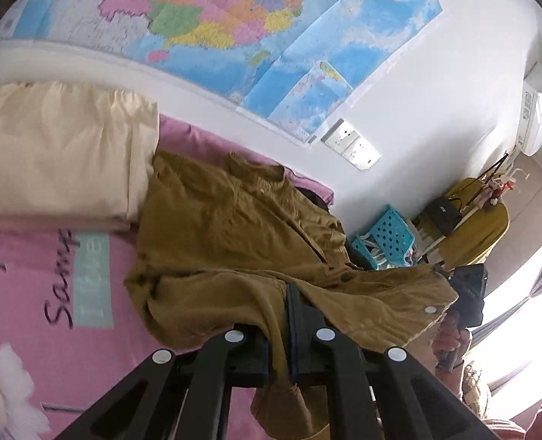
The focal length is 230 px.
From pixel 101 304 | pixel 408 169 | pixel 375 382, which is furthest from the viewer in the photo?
pixel 408 169

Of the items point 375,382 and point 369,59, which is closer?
point 375,382

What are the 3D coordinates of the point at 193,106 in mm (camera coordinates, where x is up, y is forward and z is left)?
(243, 436, 165)

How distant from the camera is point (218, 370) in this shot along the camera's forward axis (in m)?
0.059

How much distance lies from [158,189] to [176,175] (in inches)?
1.73

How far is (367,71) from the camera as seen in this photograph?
1.514 feet

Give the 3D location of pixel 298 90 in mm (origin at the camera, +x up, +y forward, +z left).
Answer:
(294, 470, -61)

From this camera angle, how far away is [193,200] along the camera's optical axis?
1.028ft

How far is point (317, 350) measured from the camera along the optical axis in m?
0.073

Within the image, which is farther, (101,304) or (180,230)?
(180,230)

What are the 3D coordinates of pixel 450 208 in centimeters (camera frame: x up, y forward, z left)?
(7.9, 102.0, -99.8)

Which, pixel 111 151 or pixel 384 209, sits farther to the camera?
pixel 384 209

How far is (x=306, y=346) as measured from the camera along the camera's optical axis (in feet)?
0.246

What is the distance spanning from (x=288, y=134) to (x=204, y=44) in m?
0.308

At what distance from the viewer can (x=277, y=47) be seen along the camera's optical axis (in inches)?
15.00

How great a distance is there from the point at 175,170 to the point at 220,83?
23.0cm

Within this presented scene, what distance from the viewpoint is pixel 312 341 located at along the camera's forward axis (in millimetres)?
75

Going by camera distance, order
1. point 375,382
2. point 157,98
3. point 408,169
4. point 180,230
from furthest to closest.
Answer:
point 408,169 > point 157,98 > point 180,230 > point 375,382

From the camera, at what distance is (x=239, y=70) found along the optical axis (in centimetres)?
40.3

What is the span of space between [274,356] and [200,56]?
1.586ft

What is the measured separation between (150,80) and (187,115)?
12.1 cm

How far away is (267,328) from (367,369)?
4.2 centimetres

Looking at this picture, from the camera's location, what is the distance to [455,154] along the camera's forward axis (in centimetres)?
86.0
